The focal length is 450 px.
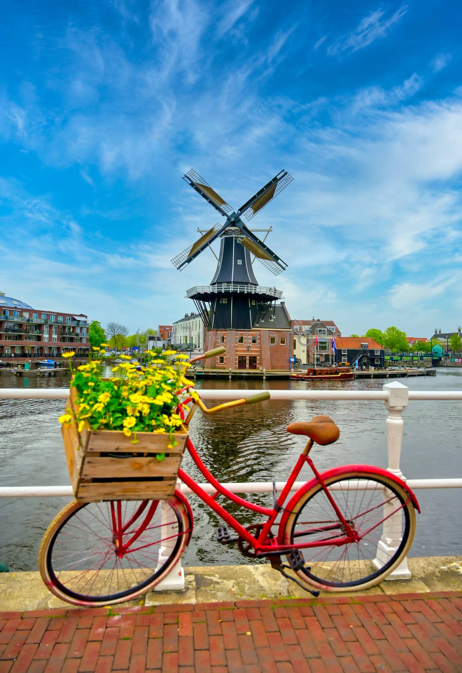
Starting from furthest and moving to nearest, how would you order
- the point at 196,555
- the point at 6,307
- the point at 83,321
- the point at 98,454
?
the point at 83,321
the point at 6,307
the point at 196,555
the point at 98,454

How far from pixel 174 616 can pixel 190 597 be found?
6.3 inches

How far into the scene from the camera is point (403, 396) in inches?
99.5

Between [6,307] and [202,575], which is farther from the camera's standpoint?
[6,307]

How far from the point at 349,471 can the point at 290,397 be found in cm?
50

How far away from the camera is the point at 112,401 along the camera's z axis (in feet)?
5.97

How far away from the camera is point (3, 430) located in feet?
57.3

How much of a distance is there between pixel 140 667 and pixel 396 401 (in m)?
1.77

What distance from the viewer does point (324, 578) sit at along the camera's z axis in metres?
2.42

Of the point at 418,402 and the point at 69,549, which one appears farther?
the point at 418,402

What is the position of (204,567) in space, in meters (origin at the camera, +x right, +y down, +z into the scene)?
(-0.15, 1.34, 2.62)

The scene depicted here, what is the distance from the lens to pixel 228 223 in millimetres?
42188

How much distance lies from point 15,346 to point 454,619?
68176 millimetres

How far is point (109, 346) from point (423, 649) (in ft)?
6.84

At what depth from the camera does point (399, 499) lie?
8.00 ft

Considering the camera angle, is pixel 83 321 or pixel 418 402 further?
pixel 83 321

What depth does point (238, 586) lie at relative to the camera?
2.38 meters

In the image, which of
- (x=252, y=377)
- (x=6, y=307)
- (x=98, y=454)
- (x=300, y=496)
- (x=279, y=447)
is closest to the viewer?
(x=98, y=454)

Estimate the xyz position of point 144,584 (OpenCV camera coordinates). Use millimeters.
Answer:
(-430, 1233, 2250)

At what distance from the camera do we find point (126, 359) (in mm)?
2062

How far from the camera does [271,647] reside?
193 cm

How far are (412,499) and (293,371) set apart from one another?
46.5m

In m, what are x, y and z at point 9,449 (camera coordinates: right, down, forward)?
(-7.06, 3.60, 14.36)
